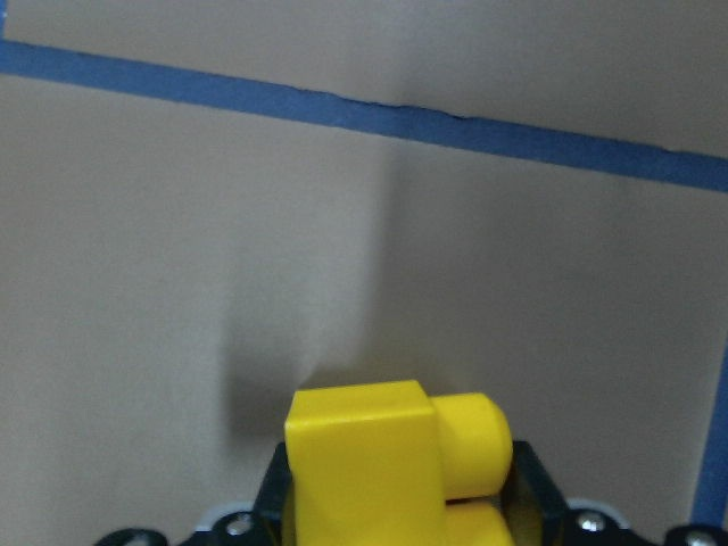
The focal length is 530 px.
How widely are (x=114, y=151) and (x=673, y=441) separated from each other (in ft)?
0.627

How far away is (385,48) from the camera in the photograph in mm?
156

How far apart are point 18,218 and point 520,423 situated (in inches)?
6.47

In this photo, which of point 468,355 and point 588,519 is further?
point 468,355

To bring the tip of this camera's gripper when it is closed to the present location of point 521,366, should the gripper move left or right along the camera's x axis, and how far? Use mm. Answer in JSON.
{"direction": "right", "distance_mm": 34}

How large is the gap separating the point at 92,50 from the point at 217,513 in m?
0.145

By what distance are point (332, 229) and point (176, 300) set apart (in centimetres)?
5.2

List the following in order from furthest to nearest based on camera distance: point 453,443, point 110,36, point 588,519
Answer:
point 110,36 → point 453,443 → point 588,519

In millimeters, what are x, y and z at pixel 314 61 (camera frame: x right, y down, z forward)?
(-16, -63, 157)

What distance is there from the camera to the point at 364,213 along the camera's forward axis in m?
0.158

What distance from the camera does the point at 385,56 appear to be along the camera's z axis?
156mm

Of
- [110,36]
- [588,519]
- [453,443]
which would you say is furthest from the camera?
[110,36]

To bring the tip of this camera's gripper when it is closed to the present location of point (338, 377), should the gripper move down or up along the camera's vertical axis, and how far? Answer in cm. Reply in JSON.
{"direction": "up", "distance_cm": 2.6}

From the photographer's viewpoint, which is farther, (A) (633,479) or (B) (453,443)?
(A) (633,479)

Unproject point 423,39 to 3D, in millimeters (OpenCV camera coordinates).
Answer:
(17, -70, 156)

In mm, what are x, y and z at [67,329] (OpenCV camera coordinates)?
(-91, 16, 160)

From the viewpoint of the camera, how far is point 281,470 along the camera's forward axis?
5.31 inches

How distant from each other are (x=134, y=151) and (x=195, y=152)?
18 mm

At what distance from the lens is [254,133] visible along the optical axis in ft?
0.517

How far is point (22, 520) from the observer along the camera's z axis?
0.534ft

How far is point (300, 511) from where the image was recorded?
0.130 meters

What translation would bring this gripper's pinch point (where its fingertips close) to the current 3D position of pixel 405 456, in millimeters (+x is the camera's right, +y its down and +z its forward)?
(-3, -13, -31)

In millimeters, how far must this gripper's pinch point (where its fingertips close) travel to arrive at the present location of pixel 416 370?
29

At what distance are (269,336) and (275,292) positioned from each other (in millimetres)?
13

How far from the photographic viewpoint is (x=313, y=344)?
0.526 ft

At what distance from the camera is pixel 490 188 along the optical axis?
15.8 cm

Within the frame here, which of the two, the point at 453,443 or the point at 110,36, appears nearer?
the point at 453,443
